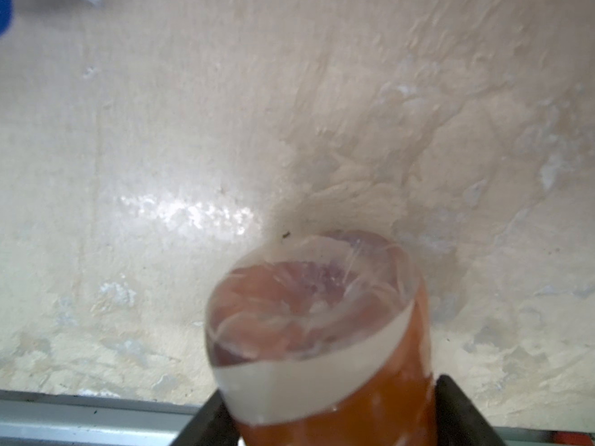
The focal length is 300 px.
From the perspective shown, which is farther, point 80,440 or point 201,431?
point 80,440

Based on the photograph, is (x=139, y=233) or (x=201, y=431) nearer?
(x=201, y=431)

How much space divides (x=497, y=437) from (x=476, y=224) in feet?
0.20

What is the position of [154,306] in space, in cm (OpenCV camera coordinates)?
(-5.3, 3.0, 12.6)

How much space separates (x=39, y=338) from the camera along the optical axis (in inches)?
5.37

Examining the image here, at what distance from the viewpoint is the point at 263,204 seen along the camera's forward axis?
0.350ft

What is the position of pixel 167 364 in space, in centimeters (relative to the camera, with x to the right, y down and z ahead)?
(-5.3, 5.5, 13.5)

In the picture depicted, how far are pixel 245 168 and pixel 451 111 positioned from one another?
0.223ft

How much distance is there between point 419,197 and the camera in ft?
0.33

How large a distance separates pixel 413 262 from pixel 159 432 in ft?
0.46

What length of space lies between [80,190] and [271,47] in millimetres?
77

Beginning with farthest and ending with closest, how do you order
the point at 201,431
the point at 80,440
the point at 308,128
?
the point at 80,440 → the point at 308,128 → the point at 201,431

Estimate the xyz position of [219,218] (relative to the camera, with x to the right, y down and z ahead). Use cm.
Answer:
(-2.6, -0.1, 11.0)

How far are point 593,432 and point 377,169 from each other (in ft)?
0.59

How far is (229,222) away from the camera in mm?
110

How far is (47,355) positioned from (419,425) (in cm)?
14.7

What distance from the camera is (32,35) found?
3.84 inches

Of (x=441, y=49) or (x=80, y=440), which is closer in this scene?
(x=441, y=49)

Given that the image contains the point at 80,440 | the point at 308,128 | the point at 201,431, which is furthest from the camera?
the point at 80,440

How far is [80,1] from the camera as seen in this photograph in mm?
93

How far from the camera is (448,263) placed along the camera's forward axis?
0.11 m

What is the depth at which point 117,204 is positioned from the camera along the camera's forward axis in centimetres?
11.2

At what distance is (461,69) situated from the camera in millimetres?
85
